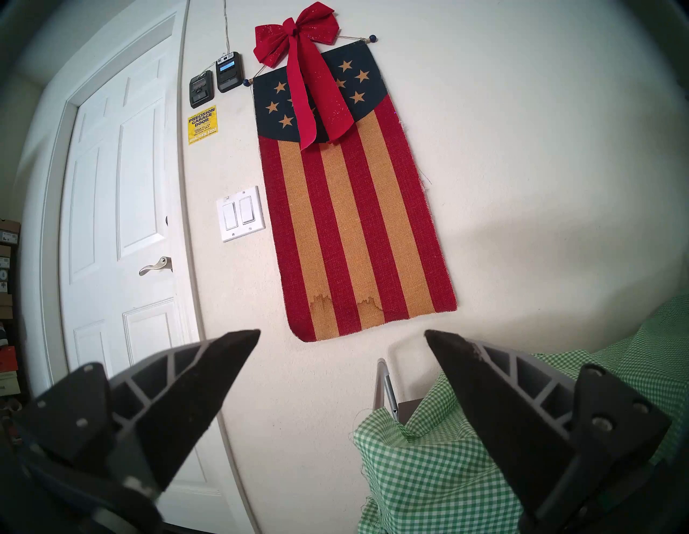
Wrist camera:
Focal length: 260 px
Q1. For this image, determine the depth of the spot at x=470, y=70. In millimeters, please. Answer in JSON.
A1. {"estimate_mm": 562}

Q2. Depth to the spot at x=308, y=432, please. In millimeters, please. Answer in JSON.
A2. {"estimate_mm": 526}

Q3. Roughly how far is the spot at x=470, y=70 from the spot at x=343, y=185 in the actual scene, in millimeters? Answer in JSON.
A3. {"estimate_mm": 428}

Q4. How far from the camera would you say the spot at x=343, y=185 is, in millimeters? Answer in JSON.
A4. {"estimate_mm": 572}

